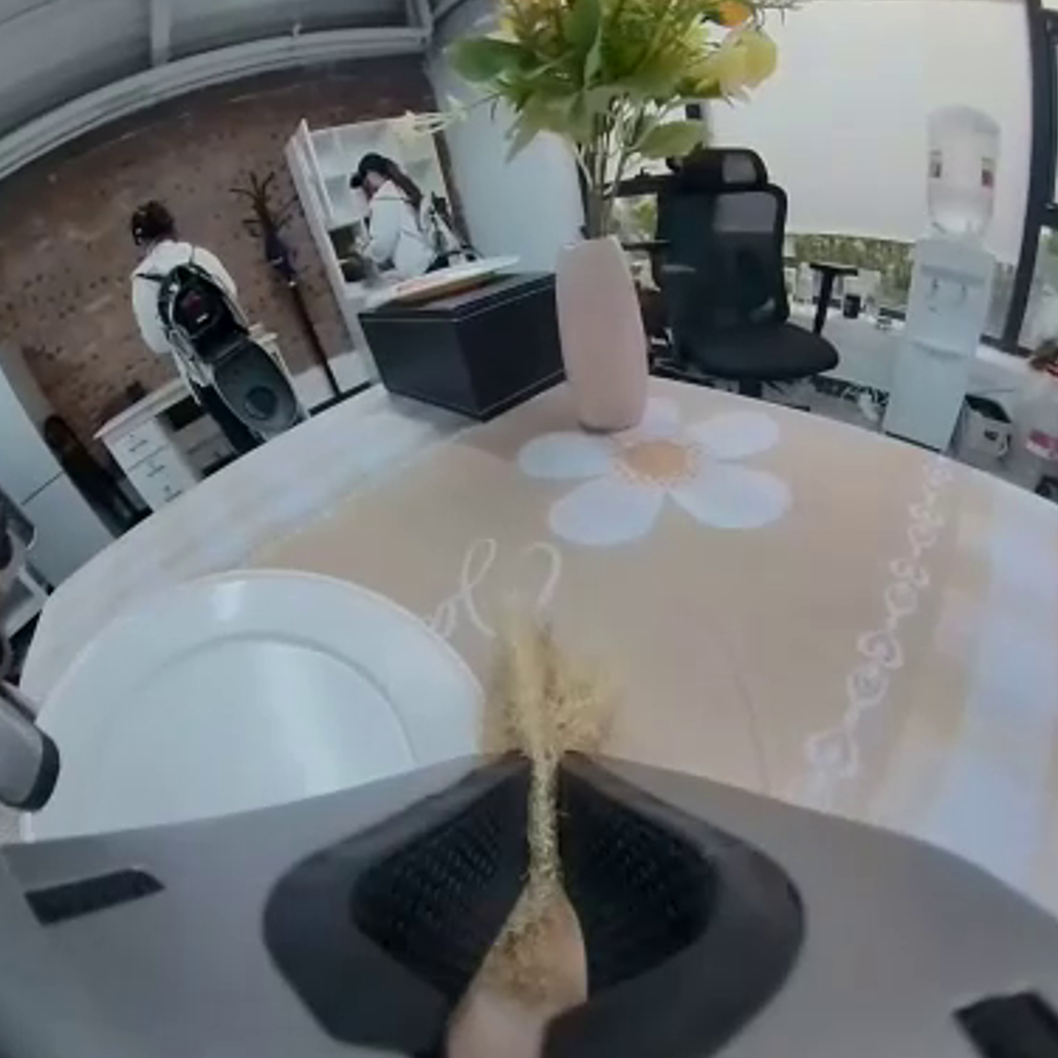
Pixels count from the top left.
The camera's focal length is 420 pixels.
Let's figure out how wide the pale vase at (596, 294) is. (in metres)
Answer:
0.053 metres, roughly.
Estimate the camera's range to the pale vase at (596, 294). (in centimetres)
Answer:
Its depth is about 23.6 centimetres.
